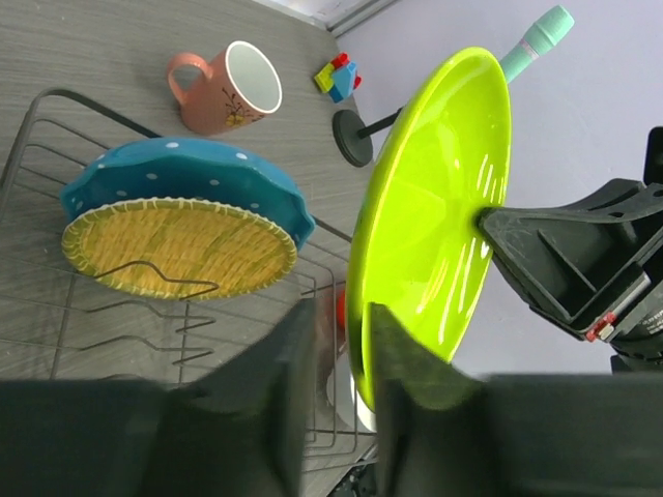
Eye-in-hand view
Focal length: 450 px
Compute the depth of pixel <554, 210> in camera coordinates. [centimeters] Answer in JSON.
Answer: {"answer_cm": 25.3}
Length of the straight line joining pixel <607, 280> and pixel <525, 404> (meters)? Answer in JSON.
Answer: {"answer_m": 0.258}
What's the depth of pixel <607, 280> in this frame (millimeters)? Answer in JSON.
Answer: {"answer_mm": 247}
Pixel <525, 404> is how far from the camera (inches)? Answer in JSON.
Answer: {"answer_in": 1.3}
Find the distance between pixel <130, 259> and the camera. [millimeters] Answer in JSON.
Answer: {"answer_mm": 369}
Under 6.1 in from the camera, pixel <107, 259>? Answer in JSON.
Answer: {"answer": false}
